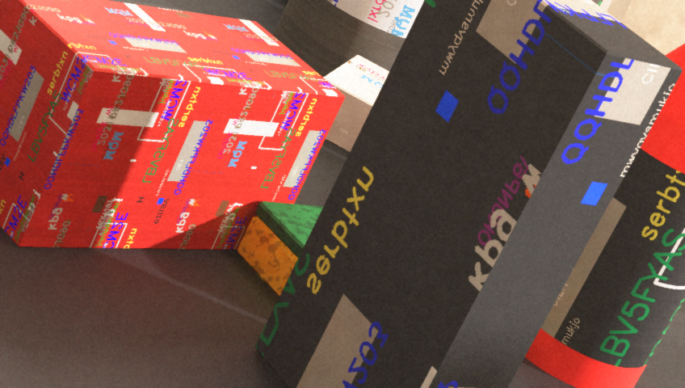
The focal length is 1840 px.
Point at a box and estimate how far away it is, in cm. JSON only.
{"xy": [149, 125], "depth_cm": 67.8}
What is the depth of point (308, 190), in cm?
84.5
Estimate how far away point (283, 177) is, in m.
0.744
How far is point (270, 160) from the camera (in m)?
0.733
